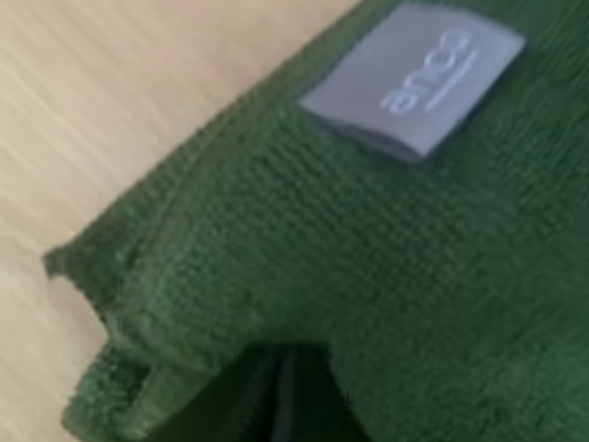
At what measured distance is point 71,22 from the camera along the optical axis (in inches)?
6.37

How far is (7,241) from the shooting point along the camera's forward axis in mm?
153

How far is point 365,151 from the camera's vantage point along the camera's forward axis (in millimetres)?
113

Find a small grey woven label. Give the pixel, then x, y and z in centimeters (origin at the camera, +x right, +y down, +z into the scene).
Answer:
(413, 80), at (1.9, -2.3, 11.0)

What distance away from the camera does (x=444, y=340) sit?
0.382 feet

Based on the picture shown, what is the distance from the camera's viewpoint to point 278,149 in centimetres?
11.4

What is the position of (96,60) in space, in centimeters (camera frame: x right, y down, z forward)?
(-4.5, -3.7, 16.0)

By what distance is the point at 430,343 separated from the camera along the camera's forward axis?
0.12 m

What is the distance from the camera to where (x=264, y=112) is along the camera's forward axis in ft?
0.39

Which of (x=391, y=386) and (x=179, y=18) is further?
(x=179, y=18)

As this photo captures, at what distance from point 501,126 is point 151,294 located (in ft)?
0.22

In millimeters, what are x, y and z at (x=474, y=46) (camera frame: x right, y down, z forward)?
(30, -29, 110)

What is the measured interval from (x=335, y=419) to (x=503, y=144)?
5.8 cm

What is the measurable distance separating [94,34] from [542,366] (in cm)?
12.1

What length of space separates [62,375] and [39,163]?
1.82 inches

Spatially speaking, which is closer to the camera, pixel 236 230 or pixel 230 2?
pixel 236 230

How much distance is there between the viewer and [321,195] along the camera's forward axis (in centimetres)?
11.3
